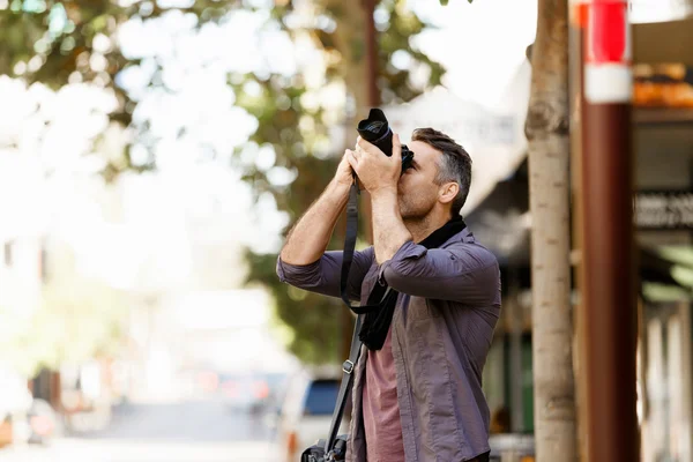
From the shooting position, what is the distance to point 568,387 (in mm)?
7427

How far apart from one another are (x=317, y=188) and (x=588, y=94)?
67.8 feet

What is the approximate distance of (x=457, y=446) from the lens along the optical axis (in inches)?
206

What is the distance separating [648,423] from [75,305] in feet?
146

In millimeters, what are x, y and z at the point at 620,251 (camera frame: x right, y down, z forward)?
(611, 45, 4009)

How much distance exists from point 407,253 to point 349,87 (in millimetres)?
12562

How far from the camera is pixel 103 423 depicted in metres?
72.3

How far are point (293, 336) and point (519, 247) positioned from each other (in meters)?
43.5

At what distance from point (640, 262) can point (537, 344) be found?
7.62 metres

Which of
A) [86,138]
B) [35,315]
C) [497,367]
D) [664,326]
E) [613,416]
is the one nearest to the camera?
[613,416]

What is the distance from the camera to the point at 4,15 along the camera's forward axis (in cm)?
1214

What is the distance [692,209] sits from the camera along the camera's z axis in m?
14.5

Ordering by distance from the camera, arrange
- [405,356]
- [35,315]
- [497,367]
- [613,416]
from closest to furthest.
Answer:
1. [613,416]
2. [405,356]
3. [497,367]
4. [35,315]

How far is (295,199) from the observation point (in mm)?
24479

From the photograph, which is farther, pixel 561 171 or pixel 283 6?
pixel 283 6

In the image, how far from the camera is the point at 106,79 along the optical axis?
53.7 ft

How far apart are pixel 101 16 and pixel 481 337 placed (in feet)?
32.4

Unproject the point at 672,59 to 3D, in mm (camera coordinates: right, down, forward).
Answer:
(2533, -1332, 13968)

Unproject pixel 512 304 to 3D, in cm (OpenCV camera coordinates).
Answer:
(184, 81, 1993)

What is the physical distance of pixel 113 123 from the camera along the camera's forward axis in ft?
56.3

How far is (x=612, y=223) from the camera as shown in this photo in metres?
4.02

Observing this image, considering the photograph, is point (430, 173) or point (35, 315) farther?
point (35, 315)

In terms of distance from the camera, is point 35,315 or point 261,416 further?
point 261,416
